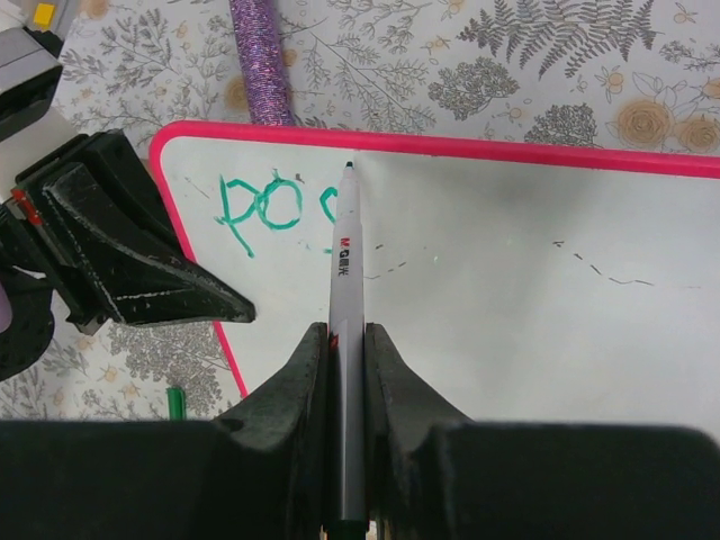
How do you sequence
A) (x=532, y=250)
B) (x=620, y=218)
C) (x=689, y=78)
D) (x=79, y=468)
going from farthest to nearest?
(x=689, y=78), (x=532, y=250), (x=620, y=218), (x=79, y=468)

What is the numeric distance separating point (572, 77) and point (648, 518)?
0.445 metres

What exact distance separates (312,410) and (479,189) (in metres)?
0.135

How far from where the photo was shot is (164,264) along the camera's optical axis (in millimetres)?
263

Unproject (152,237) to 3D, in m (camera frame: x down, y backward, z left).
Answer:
(-0.018, -0.265, 0.114)

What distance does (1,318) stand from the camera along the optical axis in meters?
0.263

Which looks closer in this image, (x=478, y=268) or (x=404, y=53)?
(x=478, y=268)

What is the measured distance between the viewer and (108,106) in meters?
0.521

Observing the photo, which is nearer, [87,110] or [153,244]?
[153,244]

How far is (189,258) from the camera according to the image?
27.1 centimetres

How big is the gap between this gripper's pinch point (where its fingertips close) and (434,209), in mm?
82

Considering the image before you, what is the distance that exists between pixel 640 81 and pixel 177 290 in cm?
38.7

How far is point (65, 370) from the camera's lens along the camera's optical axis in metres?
0.495

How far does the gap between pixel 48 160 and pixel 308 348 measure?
21.8 cm

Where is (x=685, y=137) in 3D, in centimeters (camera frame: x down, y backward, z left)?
(-10.3, -38.1, -25.3)

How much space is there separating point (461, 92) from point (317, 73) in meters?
0.138

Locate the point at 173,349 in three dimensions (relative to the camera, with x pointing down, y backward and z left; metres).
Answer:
(0.077, -0.467, 0.181)

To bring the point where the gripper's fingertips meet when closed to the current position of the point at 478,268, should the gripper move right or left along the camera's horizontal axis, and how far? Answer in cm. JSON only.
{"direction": "right", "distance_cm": 5.7}

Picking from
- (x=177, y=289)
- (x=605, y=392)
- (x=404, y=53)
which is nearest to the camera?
(x=605, y=392)

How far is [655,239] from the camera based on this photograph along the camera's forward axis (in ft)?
0.611

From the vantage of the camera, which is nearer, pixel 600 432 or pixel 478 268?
pixel 600 432

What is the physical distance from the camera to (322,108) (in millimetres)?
459

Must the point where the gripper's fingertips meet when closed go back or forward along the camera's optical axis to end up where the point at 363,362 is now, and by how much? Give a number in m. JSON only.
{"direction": "back", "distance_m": 0.026}

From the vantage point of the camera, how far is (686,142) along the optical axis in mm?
381

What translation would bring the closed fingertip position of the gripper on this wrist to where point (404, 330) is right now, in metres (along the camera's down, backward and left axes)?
(0.012, -0.112, -0.028)

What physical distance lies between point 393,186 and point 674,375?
6.20 inches

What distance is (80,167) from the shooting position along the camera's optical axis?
0.801 ft
